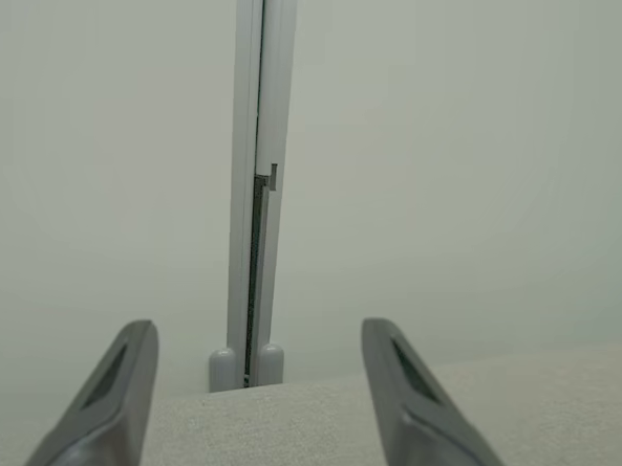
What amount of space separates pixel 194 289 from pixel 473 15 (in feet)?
1.712

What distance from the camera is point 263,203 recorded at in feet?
2.287

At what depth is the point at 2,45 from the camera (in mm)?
536

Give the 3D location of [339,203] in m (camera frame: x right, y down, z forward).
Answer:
(0.039, -0.040, 0.734)

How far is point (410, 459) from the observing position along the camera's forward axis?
78 millimetres

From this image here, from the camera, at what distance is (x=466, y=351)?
893mm

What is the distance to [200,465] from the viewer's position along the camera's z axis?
30.7 cm

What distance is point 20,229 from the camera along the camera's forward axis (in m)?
0.584

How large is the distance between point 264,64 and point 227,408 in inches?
17.19

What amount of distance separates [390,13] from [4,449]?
639mm

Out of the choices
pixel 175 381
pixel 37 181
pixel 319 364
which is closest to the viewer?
pixel 37 181

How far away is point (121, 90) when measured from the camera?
0.593m

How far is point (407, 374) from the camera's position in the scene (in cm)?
9.0

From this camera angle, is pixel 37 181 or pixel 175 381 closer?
pixel 37 181

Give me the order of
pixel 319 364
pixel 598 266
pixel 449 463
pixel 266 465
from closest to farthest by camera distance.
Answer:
1. pixel 449 463
2. pixel 266 465
3. pixel 319 364
4. pixel 598 266

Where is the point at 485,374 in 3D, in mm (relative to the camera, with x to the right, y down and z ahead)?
(163, 132, 479)

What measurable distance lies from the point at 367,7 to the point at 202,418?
1.770 ft

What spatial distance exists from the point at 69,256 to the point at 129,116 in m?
0.184

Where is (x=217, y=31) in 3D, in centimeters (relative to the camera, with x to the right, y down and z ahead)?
(-10.9, -23.3, 61.9)

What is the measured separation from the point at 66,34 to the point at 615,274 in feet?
3.166

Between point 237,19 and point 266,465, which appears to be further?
point 237,19

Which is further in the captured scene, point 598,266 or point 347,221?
point 598,266

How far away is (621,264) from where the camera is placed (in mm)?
970
